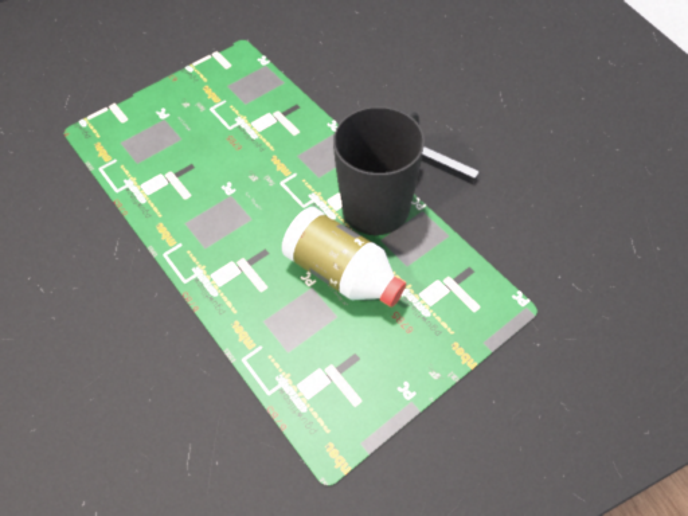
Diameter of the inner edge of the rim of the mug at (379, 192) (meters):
0.091
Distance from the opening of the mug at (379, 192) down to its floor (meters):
0.115
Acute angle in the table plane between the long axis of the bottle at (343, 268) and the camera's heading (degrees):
51
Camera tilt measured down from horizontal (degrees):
59
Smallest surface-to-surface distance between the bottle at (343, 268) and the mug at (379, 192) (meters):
0.022
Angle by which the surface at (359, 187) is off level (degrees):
88
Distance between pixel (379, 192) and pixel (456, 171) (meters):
0.160
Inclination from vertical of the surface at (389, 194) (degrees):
3
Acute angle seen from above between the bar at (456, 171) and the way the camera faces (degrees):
55
